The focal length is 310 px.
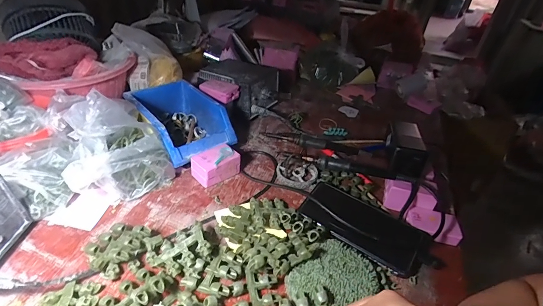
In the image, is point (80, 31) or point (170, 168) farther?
point (80, 31)

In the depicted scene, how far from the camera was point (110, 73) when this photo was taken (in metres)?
0.552

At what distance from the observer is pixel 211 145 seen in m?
0.521

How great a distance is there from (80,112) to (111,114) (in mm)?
34

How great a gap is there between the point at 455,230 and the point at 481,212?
1.293 metres

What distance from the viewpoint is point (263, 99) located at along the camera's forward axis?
0.663 meters

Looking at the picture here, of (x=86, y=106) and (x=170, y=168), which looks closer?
(x=86, y=106)

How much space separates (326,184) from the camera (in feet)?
1.585

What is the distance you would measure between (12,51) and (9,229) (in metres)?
0.333

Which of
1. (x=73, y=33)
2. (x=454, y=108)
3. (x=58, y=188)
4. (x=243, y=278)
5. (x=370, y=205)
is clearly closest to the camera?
(x=243, y=278)

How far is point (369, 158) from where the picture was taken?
0.583 metres

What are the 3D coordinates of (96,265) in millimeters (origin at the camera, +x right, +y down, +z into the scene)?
(-189, 122, 332)

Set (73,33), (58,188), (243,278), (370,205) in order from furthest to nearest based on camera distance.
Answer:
(73,33), (370,205), (58,188), (243,278)

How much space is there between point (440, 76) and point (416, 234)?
102.1cm

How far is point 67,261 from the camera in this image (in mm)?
360

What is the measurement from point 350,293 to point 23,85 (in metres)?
0.565

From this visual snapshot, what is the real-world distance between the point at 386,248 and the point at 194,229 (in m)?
0.247

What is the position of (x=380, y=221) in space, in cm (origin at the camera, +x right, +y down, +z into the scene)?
(15.2, 9.5, 42.9)

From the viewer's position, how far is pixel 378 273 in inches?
14.65

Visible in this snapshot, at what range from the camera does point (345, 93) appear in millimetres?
815

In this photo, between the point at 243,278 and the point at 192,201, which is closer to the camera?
the point at 243,278

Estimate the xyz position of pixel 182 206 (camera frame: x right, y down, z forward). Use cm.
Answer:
(-13.0, 7.7, 44.8)

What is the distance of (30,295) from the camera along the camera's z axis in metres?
0.323
